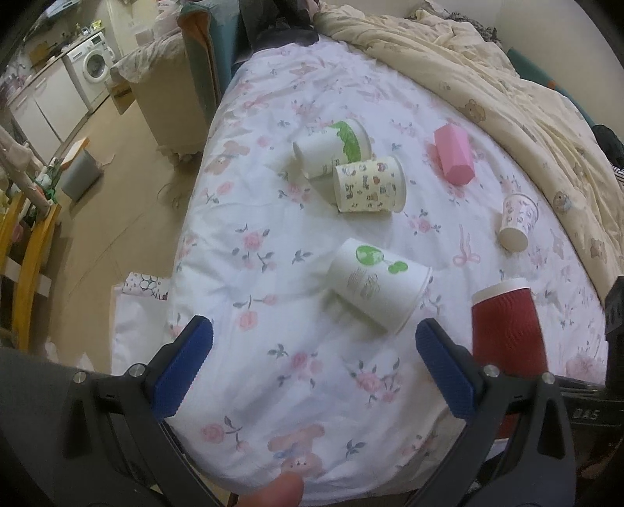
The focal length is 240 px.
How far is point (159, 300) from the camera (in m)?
0.516
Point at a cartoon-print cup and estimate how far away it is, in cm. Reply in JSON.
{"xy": [371, 185], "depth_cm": 24.1}
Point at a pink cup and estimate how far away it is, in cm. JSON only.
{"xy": [454, 154], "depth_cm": 30.8}
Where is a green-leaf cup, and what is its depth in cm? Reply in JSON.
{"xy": [332, 146], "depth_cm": 26.3}
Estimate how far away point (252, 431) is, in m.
0.159
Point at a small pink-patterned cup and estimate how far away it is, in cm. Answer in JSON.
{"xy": [517, 222], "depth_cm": 25.2}
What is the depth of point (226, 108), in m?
0.357
